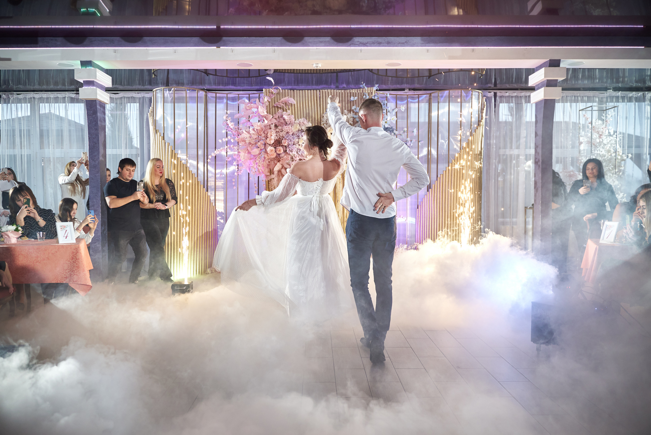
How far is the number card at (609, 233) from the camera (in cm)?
436.0
